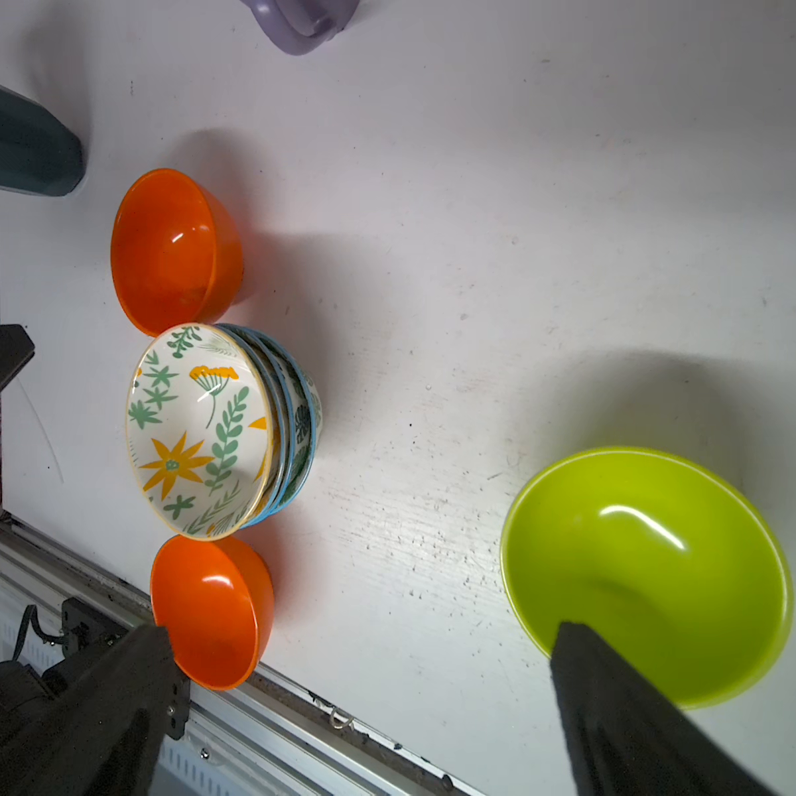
Is the leaf-printed white bowl located at x=198, y=407 less than 0.1 m from where the fingers end? (yes/no) Answer: no
Please find the distance between the orange bowl located at x=211, y=578 and the gripper's fingertips. Answer in meters. Just the number. Answer: 0.309
How long is a straight line from the fingertips to the lime green bowl located at x=640, y=551 in meters? Just the number. Answer: 0.204
